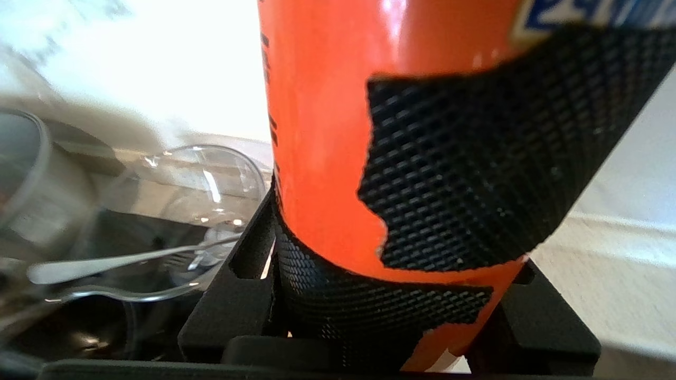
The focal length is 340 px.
<question>From the camera, how far is point column 582, row 221?</question>
<answer>Approx. 0.368 metres.</answer>
<question>From the camera, how far is point column 42, row 168?</question>
<answer>Approx. 0.320 metres.</answer>
<question>From the camera, how far is point column 65, row 56?</question>
<answer>Approx. 0.380 metres.</answer>
<question>From the camera, how far is point column 60, row 180?</question>
<answer>Approx. 0.344 metres.</answer>
<question>From the camera, how far is point column 626, row 271?</question>
<answer>Approx. 0.356 metres.</answer>
<question>From the camera, how far is point column 571, row 236?</question>
<answer>Approx. 0.380 metres.</answer>
<question>Estimate the camera's range to point column 56, row 197.</question>
<answer>Approx. 0.343 metres.</answer>
